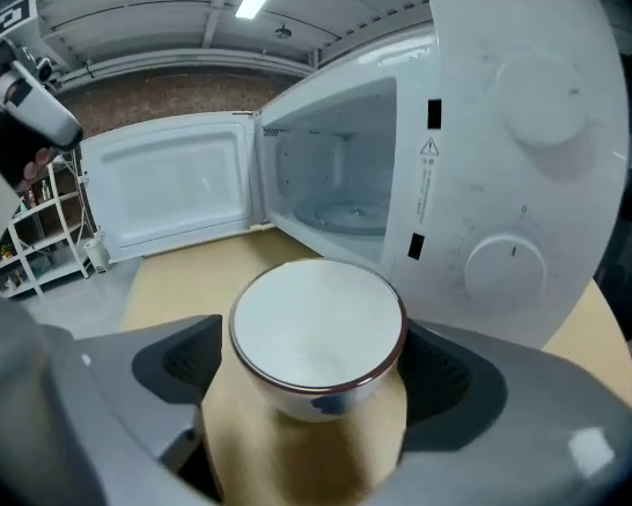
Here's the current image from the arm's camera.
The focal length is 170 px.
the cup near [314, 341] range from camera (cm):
6.0
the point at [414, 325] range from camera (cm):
6.4
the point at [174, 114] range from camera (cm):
158.3
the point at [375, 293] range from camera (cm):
7.5
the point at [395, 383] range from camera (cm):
11.4
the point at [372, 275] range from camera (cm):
8.4
